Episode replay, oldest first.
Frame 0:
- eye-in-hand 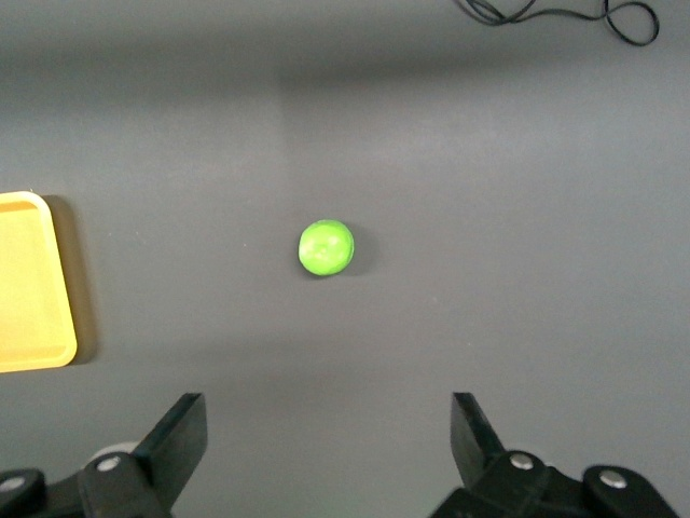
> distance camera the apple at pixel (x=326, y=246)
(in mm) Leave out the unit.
545
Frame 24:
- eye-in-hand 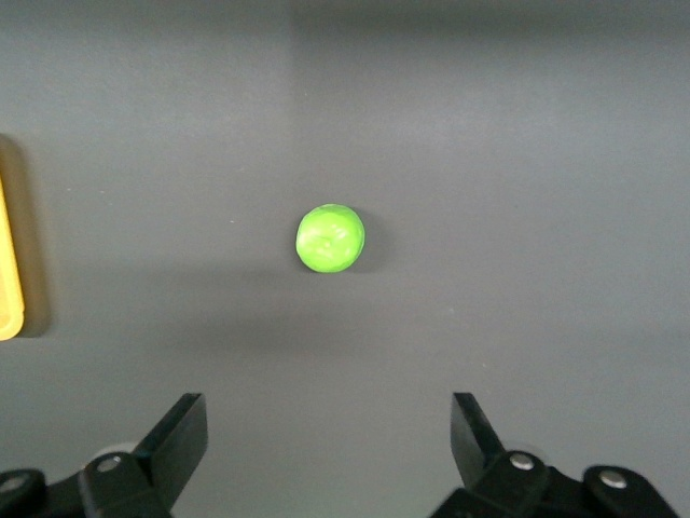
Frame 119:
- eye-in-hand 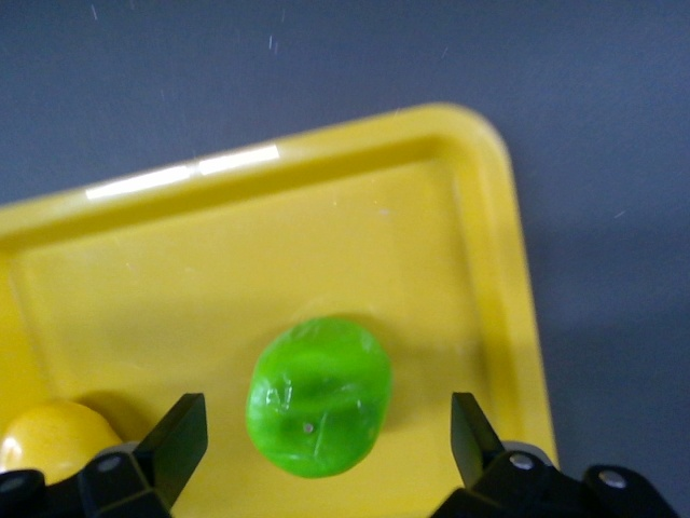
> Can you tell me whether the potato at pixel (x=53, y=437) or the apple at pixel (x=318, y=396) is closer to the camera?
apple
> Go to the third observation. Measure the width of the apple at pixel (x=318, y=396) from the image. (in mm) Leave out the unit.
66
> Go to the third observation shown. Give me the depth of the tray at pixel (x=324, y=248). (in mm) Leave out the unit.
241
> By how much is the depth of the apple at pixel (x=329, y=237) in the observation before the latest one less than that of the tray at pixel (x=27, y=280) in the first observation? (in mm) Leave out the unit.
209
